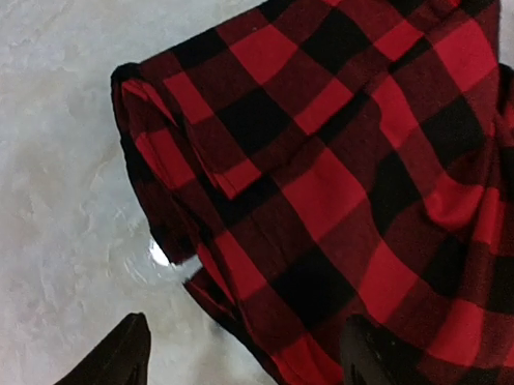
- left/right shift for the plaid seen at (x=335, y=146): 5.3 centimetres right.
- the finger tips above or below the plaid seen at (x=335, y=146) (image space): Below.
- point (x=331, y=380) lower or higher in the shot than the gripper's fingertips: Lower.
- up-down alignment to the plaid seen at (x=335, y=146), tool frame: 0.5 centimetres up.
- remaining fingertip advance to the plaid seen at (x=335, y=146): 12.4 centimetres.
